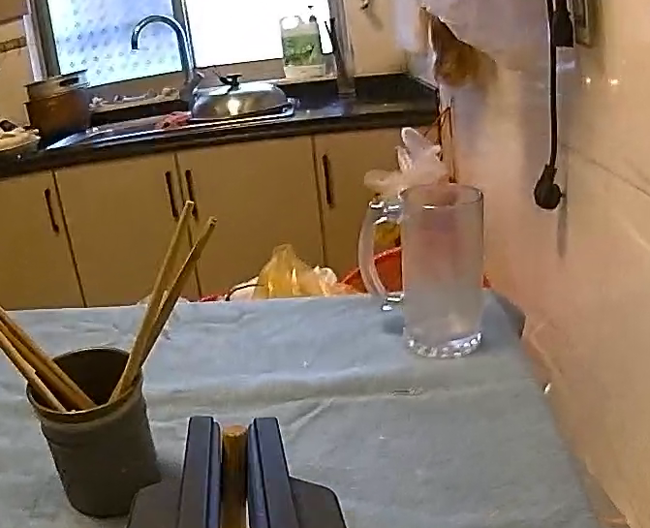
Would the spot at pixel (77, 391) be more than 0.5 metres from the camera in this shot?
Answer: Nope.
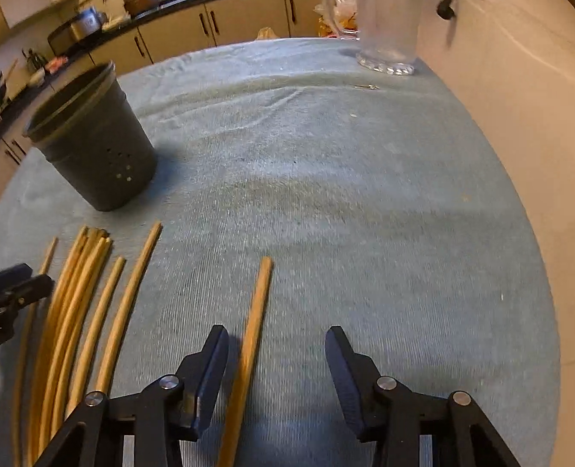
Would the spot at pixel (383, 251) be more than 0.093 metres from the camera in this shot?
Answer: Yep.
